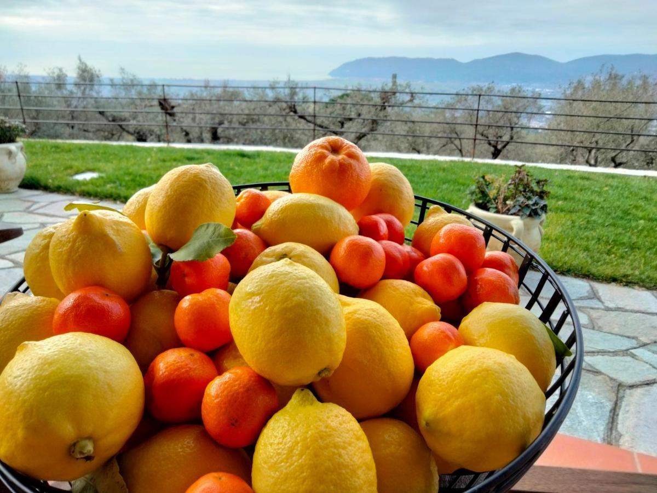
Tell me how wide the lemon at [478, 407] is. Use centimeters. I'd estimate 6.8 cm.
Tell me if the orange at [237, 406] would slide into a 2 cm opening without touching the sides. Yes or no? no
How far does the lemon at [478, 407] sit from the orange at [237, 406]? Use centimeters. roughly 13.5 cm
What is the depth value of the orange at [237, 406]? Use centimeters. About 35.1 cm.
